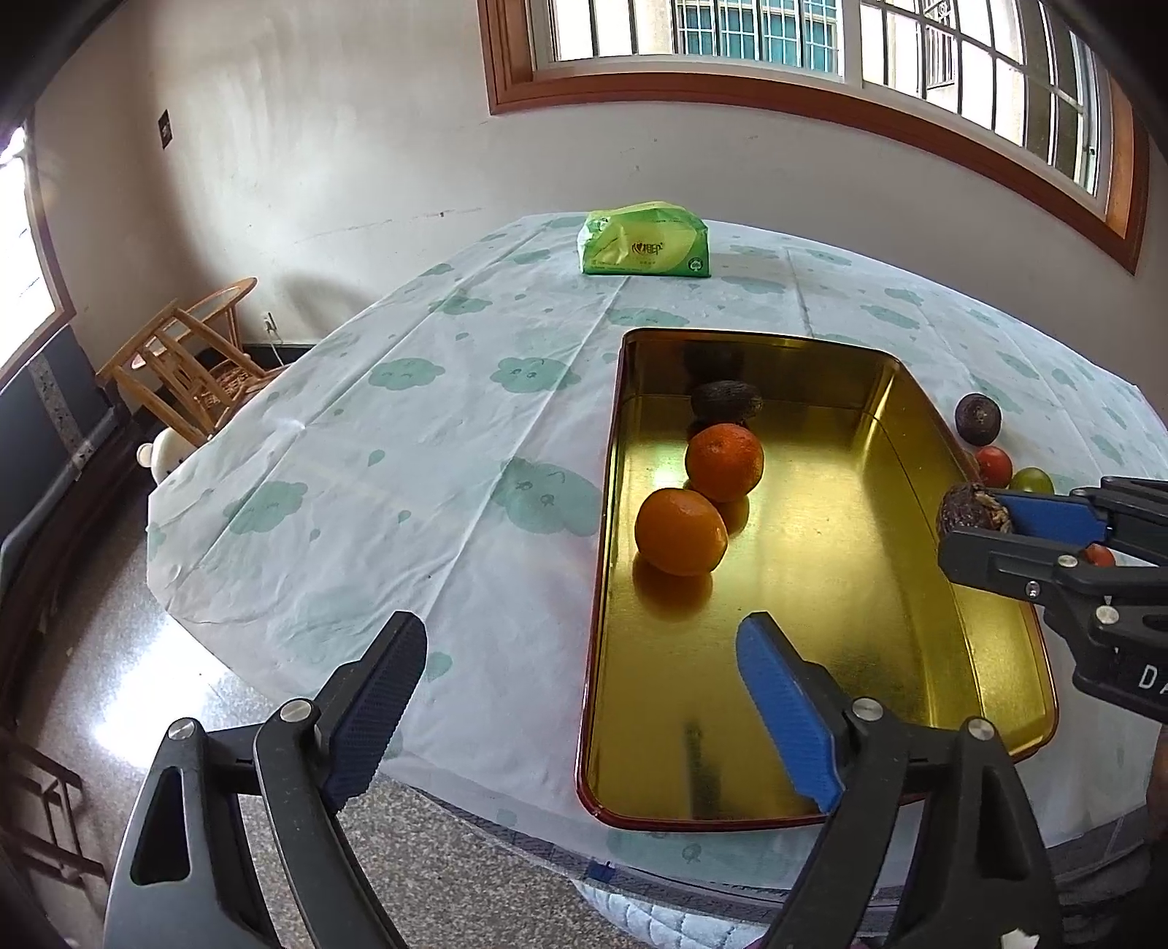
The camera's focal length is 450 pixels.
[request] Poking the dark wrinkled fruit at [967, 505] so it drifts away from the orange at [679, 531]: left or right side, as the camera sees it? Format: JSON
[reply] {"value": "left"}
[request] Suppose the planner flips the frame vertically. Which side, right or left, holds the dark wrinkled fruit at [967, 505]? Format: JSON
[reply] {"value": "right"}
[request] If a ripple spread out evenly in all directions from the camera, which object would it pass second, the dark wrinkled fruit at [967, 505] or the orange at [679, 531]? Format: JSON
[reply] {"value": "the orange"}
